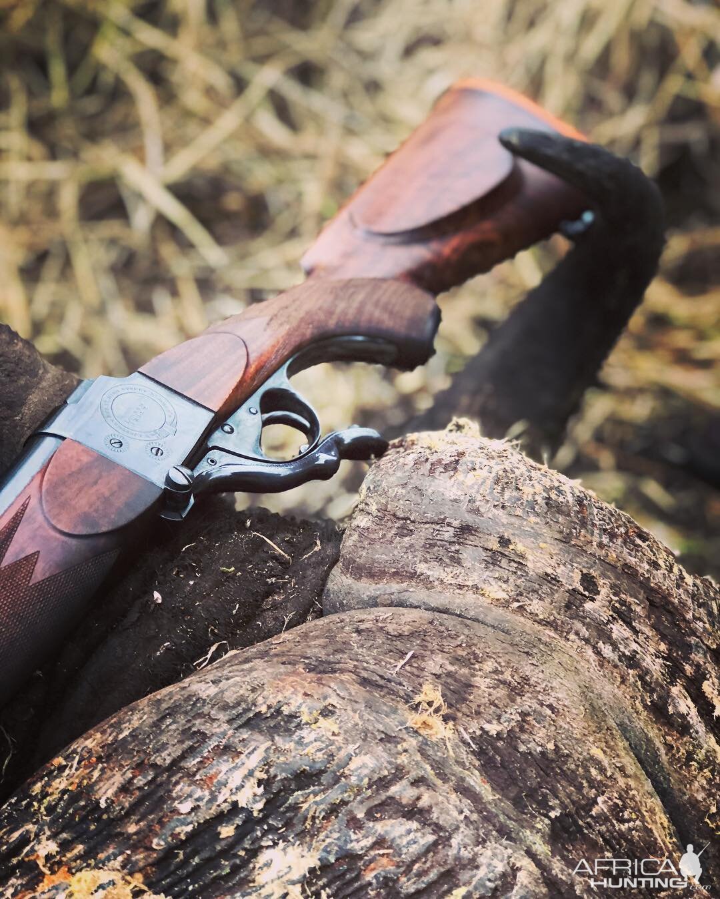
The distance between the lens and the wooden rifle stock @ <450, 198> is 82 centimetres.
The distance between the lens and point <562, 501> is 67 centimetres.
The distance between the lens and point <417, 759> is 56 centimetres.
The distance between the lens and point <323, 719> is 56 centimetres.
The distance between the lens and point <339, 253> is 80 centimetres.
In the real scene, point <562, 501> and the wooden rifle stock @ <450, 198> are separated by 25 centimetres, point to point.
